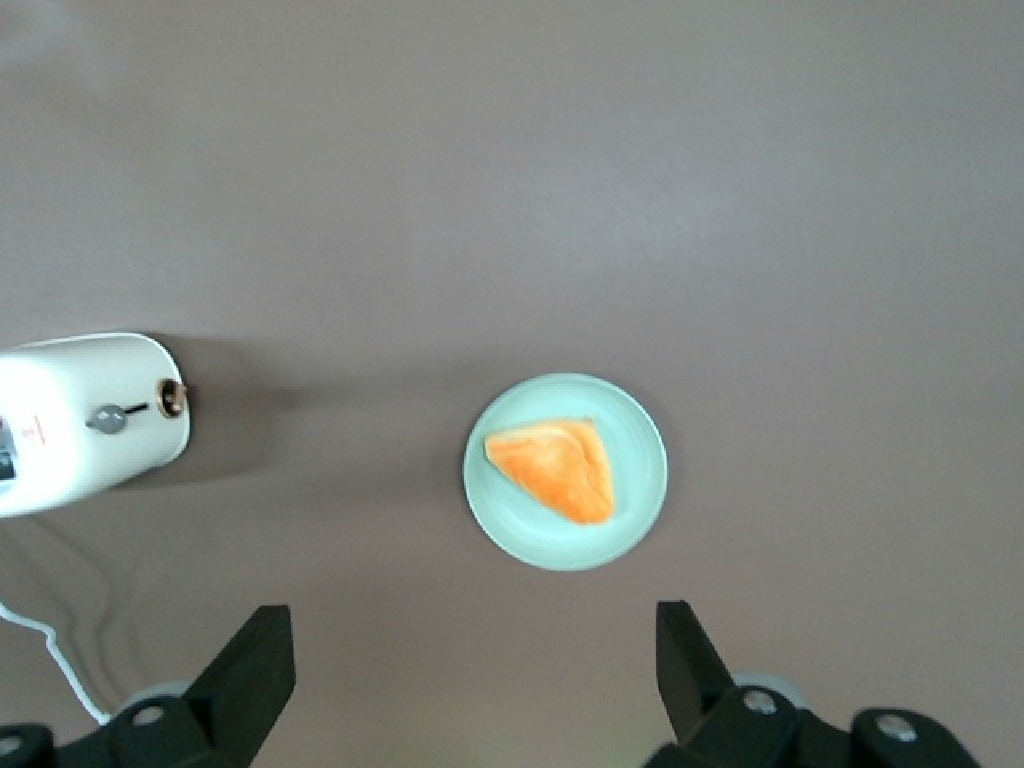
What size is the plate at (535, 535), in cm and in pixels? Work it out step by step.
Real size ≈ 20.1 cm
Edge pixels: (464, 472), (666, 472)
Size in pixels = 666 - 464 = 202 px
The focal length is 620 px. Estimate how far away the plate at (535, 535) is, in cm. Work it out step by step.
Distance from the camera = focal length * real size / size in pixels = 620 * 20.1 / 202 = 61.7 cm
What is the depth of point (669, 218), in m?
0.589
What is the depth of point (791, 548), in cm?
64.2
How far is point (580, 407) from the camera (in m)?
0.612
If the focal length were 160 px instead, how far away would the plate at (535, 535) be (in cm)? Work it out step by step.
Distance from the camera = focal length * real size / size in pixels = 160 * 20.1 / 202 = 15.9 cm
